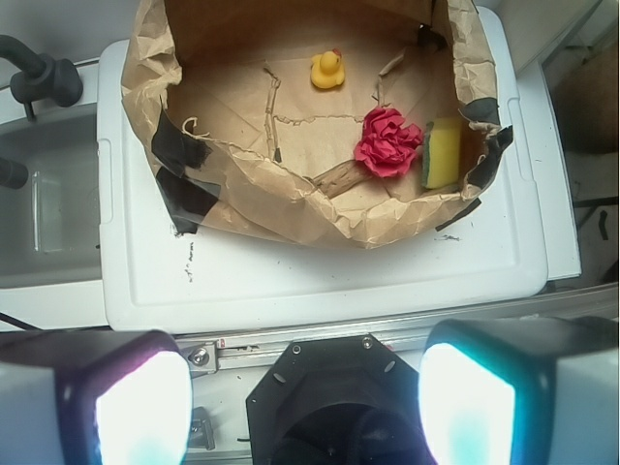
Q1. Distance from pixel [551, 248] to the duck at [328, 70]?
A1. 10 in

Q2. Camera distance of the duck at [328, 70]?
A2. 11 in

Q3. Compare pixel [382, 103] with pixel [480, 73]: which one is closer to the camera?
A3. pixel [480, 73]

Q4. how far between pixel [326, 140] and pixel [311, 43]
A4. 4 in

